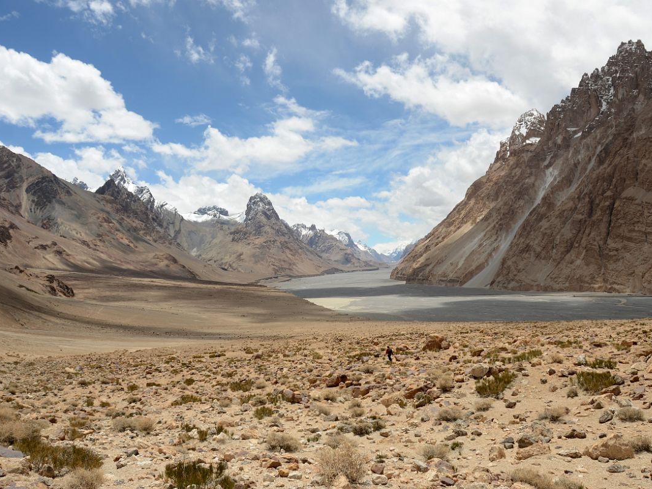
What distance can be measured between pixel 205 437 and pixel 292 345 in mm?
19825

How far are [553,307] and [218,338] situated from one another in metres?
49.1

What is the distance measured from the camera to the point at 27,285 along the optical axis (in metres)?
62.5

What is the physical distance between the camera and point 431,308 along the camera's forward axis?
71.1 m

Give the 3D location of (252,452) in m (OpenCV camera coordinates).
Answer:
(-1.44, 4.09, 8.96)

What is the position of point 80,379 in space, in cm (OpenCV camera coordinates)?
(-963, 535, 1808)

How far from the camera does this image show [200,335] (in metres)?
45.4

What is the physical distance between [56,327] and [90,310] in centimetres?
1549

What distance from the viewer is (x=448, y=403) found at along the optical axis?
11.3 meters

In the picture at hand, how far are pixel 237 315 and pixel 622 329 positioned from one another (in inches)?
2230

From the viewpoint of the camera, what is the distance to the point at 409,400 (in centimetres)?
1210

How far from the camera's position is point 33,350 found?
96.6 feet

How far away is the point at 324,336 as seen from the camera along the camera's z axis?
36410 mm

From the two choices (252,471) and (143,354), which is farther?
(143,354)

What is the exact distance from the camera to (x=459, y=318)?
5566 centimetres

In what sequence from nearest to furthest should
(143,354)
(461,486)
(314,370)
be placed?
(461,486), (314,370), (143,354)

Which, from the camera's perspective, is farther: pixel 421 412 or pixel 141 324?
pixel 141 324

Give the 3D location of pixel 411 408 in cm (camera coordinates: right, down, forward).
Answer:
(218, 418, 1147)

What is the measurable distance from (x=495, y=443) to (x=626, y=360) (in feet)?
20.8

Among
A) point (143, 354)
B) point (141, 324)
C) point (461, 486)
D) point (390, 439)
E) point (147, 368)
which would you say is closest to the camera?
point (461, 486)

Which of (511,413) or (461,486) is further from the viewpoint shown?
(511,413)

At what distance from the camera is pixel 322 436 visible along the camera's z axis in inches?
395

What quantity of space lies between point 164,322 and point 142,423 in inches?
1897
